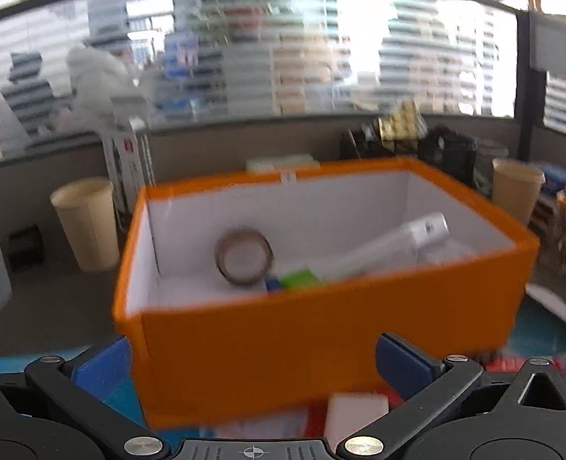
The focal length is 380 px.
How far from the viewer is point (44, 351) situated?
281mm

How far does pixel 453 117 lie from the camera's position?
22.38 inches

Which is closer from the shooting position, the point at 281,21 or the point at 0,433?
the point at 0,433

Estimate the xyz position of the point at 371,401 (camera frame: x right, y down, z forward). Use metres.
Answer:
(0.058, 0.108, 0.218)

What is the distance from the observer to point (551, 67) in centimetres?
51.3

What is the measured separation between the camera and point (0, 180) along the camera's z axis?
42.6cm

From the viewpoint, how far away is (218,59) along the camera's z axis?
0.46m

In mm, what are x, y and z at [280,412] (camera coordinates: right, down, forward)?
(0, 124, 235)

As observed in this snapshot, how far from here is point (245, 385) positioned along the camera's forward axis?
20.9 cm

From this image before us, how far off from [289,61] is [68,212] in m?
0.34

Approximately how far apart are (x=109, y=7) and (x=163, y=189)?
276 mm

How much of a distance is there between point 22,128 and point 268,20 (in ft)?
1.21

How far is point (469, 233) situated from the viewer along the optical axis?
0.32 m

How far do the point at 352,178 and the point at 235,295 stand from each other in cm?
16.9

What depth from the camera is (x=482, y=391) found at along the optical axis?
0.07 m

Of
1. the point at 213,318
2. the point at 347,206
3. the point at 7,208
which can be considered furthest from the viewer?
the point at 7,208

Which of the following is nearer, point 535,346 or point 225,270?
point 535,346

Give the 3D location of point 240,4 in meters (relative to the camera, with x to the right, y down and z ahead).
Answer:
(-0.050, -0.297, 0.430)

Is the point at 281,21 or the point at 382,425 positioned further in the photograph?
the point at 281,21

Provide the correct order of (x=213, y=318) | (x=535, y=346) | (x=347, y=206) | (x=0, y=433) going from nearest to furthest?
(x=0, y=433) → (x=213, y=318) → (x=535, y=346) → (x=347, y=206)

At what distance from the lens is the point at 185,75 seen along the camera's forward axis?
1.488 feet

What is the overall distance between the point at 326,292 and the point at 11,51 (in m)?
0.50

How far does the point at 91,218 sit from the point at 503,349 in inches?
16.80
